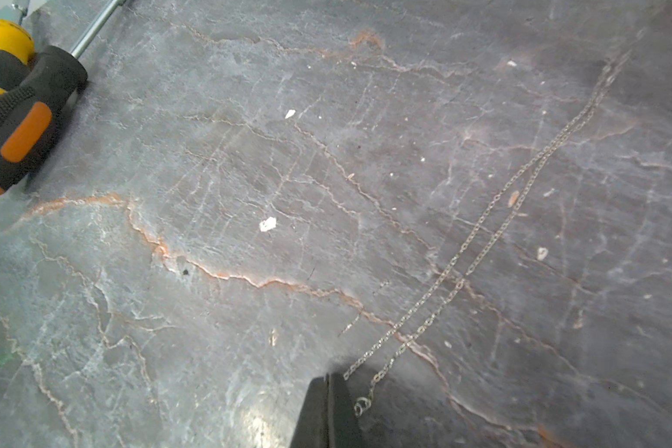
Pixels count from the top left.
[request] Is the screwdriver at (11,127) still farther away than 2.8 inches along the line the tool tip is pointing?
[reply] Yes.
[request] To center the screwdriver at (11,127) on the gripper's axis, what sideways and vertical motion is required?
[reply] Left 7.2 inches, up 2.6 inches.
